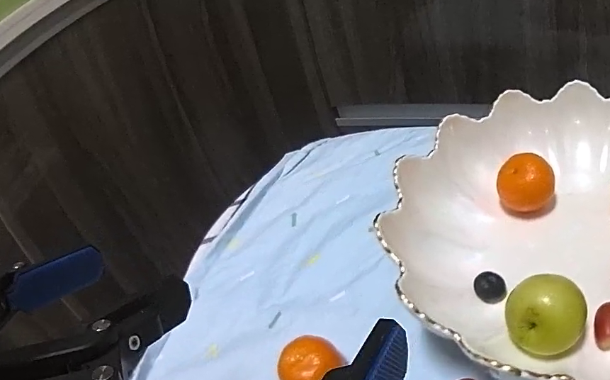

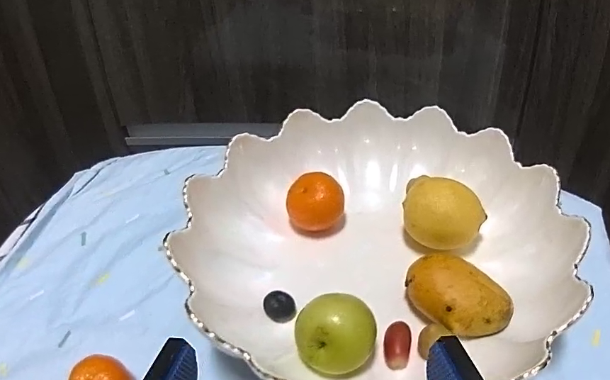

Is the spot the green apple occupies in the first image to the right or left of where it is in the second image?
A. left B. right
B

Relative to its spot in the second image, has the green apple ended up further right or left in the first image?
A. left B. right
B

